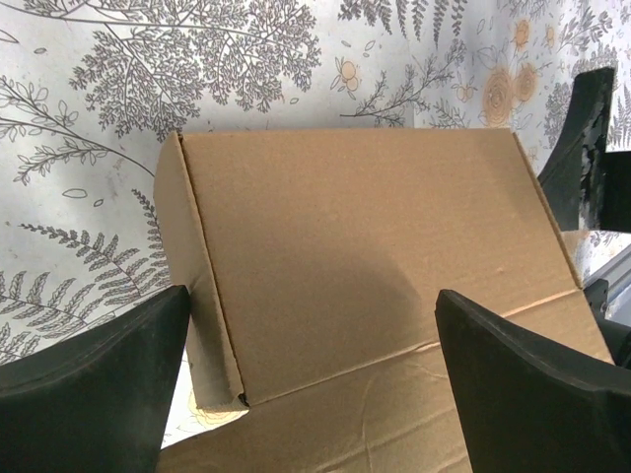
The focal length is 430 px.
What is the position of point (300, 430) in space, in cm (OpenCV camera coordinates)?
(-0.5, 5.8, 12.5)

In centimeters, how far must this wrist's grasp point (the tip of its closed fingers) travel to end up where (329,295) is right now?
0.8

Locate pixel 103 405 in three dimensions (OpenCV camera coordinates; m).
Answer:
(-0.044, 0.035, 0.088)

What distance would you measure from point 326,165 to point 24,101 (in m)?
0.12

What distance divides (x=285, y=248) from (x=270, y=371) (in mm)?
39

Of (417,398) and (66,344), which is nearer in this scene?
(66,344)

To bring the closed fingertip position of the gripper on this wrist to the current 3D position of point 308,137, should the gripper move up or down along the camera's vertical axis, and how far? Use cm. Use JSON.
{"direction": "up", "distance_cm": 5.8}

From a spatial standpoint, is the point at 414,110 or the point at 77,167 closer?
the point at 77,167

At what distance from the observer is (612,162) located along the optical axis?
0.26m

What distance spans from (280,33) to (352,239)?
123 mm

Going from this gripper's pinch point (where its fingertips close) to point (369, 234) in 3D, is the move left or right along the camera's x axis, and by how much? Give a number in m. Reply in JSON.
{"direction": "right", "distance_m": 0.020}

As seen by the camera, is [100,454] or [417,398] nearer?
[100,454]

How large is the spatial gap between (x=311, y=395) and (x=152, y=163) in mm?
123

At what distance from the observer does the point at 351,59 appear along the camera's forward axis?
24.1 cm

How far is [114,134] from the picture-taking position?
0.18m

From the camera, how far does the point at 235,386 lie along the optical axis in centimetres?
12.2

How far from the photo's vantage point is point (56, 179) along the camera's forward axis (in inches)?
6.63

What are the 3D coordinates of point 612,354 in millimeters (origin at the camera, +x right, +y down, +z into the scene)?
(304, 121, 422)

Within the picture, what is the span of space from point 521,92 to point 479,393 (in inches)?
12.39

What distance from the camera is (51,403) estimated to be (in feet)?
0.23

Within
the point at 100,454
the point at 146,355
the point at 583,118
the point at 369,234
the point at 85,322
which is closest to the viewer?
the point at 100,454

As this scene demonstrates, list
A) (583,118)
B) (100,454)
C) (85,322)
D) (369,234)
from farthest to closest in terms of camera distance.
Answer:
(583,118) → (85,322) → (369,234) → (100,454)

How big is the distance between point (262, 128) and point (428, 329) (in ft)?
0.42

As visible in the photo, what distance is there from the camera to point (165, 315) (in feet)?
0.40

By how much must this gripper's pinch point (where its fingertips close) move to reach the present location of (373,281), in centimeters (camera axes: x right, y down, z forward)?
(2.0, -0.4, 0.2)

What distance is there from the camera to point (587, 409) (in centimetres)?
6.5

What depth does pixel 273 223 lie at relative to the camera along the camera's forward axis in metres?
0.14
